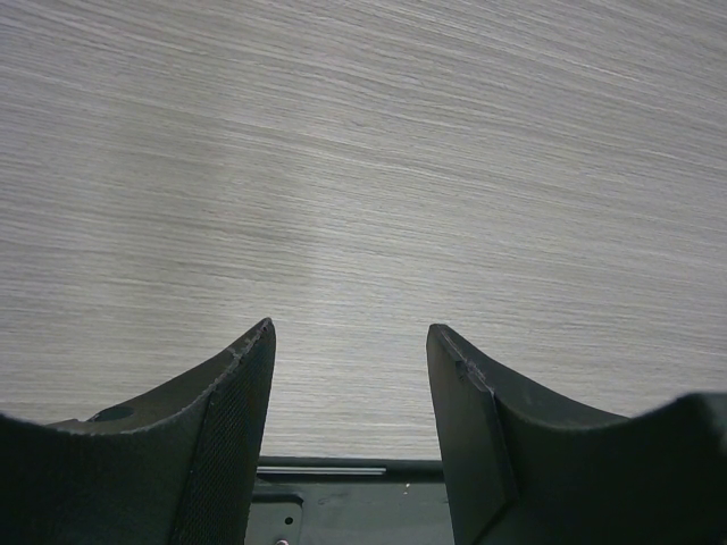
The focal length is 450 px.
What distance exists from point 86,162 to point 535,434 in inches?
11.67

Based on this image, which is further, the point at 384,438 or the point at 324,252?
the point at 384,438

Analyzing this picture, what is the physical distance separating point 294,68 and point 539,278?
243 millimetres

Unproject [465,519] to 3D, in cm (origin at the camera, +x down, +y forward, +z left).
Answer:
(5.6, 10.1, -2.3)

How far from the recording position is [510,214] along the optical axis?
346mm

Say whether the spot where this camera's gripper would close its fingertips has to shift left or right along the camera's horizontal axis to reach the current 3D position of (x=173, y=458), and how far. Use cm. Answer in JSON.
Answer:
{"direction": "left", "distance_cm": 2.4}

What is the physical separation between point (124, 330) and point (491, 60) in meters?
0.32

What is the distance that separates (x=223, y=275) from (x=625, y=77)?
34.7 cm

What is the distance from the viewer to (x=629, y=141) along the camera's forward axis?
0.36 metres

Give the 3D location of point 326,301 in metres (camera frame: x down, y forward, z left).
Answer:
(0.019, 0.320, 0.027)

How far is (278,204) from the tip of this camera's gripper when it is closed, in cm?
17.4

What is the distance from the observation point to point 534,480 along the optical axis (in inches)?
2.50

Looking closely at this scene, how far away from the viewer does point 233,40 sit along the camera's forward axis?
279 millimetres

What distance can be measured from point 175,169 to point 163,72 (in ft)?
0.19

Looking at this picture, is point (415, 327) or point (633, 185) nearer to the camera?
point (415, 327)

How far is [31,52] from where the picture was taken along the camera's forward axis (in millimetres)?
253

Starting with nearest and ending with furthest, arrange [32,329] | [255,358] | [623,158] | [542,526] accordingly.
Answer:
[542,526]
[255,358]
[32,329]
[623,158]

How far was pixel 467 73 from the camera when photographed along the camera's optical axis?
32.0 cm

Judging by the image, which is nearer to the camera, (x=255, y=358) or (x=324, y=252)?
(x=255, y=358)

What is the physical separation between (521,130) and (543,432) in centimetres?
32.2

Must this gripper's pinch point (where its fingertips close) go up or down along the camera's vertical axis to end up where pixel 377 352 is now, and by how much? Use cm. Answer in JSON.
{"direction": "down", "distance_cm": 4.0}

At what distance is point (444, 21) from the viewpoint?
1.018ft

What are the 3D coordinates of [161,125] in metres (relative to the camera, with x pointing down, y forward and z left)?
(-0.093, 0.276, 0.126)

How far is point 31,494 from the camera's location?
41 millimetres

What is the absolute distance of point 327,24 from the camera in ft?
0.95

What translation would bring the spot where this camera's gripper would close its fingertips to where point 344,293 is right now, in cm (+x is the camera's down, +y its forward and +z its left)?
(-0.5, 17.3, 1.1)

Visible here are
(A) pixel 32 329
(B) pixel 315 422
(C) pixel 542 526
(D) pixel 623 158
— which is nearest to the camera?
(C) pixel 542 526
